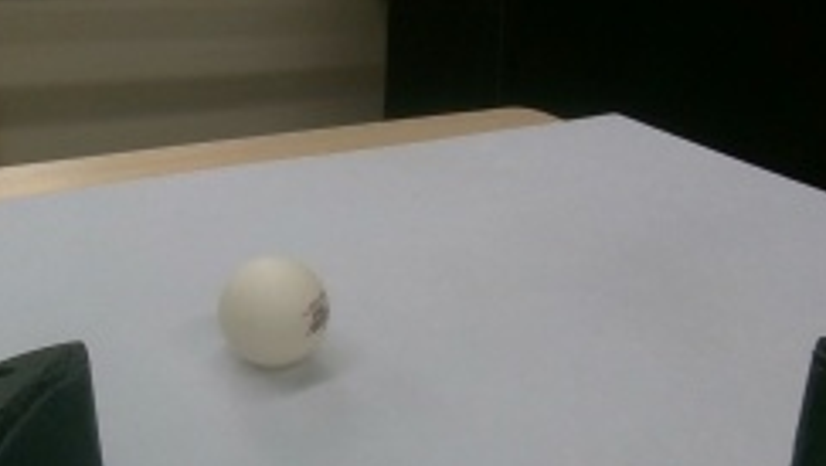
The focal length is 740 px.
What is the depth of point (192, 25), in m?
1.52
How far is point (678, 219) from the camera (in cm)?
43.4
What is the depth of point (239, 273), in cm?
26.0
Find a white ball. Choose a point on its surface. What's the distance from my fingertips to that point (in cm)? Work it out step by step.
Where the fingertips would meet: pixel (433, 372), depth ≈ 11.4 cm
White ball: pixel (273, 297), depth ≈ 25.3 cm
Ahead = object depth − fingertip depth = 25.3 − 11.4 = 13.9 cm
Right of the fingertips ≈ -4.3 cm
Down from the fingertips ≈ -1.6 cm
Distance = √(ahead² + right² + down²) = √(13.9² + (-4.3)² + (-1.6)²) = 14.6 cm
